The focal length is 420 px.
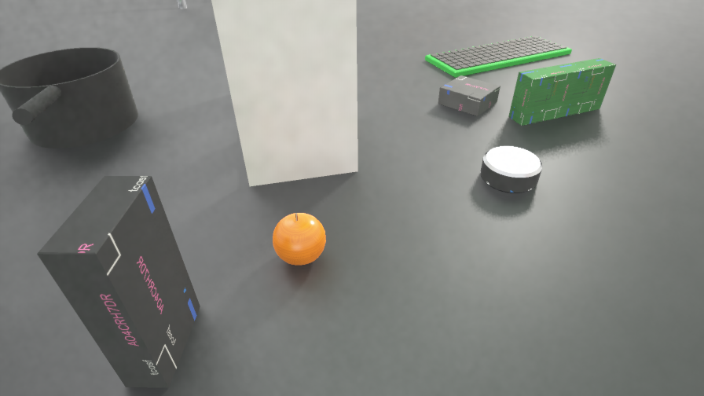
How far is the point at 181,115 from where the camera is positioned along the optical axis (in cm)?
84.7

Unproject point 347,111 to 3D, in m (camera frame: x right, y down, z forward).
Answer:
(-0.006, -0.124, 0.608)

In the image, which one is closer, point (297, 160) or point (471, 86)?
point (297, 160)

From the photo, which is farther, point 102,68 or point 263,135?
point 102,68

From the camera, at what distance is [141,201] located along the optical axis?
0.343 metres

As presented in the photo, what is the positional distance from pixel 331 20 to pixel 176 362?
0.426 meters

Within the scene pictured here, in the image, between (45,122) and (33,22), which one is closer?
(45,122)

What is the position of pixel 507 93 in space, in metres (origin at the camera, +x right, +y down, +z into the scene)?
(0.334, -0.225, 0.903)

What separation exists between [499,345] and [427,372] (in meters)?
0.082

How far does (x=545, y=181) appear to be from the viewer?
64.4 centimetres

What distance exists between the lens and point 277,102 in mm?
576

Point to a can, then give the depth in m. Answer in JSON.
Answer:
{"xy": [511, 169], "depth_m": 0.609}

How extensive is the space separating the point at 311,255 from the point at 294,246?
2.5 cm

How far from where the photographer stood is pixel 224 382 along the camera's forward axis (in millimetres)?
396

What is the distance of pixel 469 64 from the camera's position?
99.3 cm

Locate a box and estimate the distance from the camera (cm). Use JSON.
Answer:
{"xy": [126, 279], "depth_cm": 32.1}

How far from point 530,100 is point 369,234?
424mm

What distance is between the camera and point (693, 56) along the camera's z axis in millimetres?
1060

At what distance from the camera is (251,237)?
55.5 centimetres

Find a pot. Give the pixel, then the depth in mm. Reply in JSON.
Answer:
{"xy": [76, 101], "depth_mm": 713}
